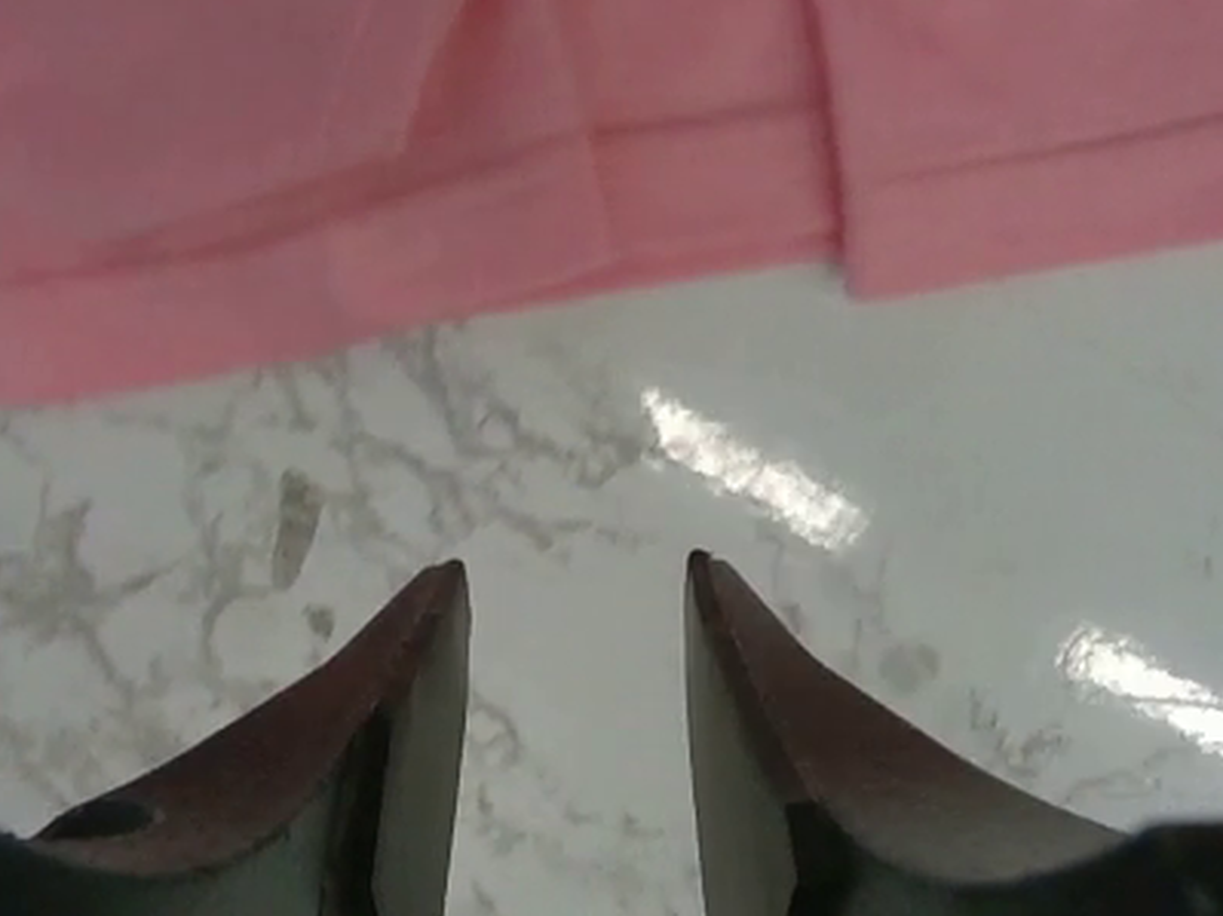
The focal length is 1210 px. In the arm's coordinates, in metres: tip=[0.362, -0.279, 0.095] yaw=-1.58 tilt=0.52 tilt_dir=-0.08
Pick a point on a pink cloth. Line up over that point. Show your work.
Pink cloth: at (298, 35)
Spot straight below the gripper: (557, 377)
Error right in the picture ~ -0.044 m
Error up in the picture ~ 0.064 m
Picture right, in the arm's axes = (cos(yaw), sin(yaw)) = (cos(-1.58), sin(-1.58)) = (-0.009, -1.000)
Picture up, in the arm's axes = (-sin(yaw), cos(yaw)) = (1.000, -0.009)
Move = error right * picture right + error up * picture up = -0.044 * (-0.009, -1.000) + 0.064 * (1.000, -0.009) = (0.064, 0.043) m
Goal = tip + move = (0.362, -0.279) + (0.064, 0.043) = (0.426, -0.236) m
Length of the move = sqrt(0.064**2 + 0.043**2) = 0.077 m
Lined up before moving (within 0.02 m)? 0.077 >= 0.02, so no
